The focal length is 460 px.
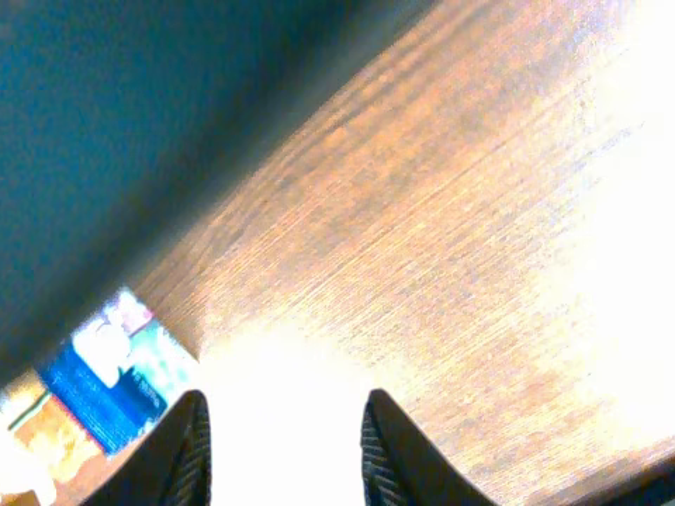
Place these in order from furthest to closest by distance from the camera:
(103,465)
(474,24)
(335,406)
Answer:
(103,465)
(335,406)
(474,24)

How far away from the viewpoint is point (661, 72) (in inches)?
10.51

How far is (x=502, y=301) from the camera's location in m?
0.311

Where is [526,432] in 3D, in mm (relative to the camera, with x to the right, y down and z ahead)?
(134, 128, 335)

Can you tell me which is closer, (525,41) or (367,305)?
(525,41)

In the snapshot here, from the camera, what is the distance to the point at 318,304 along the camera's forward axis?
0.323 m

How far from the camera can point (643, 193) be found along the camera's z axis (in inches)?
11.22

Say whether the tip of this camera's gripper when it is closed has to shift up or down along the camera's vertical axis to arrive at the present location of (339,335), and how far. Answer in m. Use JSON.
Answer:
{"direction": "down", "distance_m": 0.025}

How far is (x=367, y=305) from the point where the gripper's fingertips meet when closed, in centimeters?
22.7

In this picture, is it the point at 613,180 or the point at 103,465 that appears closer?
the point at 613,180

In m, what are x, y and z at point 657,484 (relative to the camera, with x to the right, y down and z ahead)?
(0.222, 0.162, 0.332)

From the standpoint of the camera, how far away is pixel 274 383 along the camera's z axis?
344 mm

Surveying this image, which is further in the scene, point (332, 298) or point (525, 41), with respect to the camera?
point (332, 298)

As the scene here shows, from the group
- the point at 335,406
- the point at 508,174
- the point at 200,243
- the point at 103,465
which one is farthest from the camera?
the point at 103,465

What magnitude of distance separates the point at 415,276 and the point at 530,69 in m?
0.142

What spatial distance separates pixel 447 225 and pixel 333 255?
3.03 inches

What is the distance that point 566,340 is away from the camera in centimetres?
31.4

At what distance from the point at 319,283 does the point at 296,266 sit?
20mm

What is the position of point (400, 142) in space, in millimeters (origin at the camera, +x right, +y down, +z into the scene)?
(38, -69, 289)

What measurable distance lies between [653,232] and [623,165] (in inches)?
1.83

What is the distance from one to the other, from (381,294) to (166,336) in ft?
0.546

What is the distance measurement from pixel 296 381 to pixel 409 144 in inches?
7.44

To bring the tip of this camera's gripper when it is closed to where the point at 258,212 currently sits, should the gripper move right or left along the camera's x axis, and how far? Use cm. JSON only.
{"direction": "left", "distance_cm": 4.7}

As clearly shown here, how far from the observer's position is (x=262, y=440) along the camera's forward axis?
0.359 metres

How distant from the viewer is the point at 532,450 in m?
0.338

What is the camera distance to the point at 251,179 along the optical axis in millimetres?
304

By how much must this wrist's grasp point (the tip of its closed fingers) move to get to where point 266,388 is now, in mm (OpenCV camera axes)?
(-47, 70, 251)
